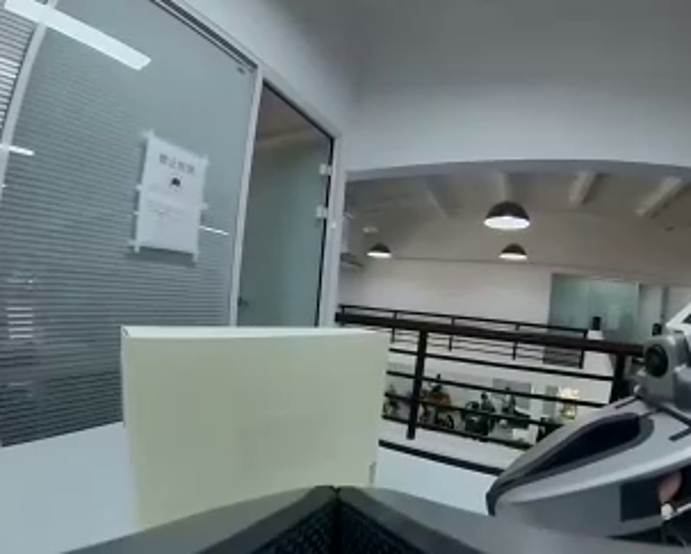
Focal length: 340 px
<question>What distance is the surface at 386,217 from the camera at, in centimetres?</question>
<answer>552.1</answer>
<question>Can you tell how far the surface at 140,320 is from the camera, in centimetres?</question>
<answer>126.0</answer>
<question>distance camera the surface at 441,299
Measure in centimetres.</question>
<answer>522.0</answer>
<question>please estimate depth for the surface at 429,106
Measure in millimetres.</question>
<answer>2415</answer>
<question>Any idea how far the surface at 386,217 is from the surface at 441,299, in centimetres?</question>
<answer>156.4</answer>
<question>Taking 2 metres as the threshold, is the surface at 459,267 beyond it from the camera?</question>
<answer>Yes.</answer>
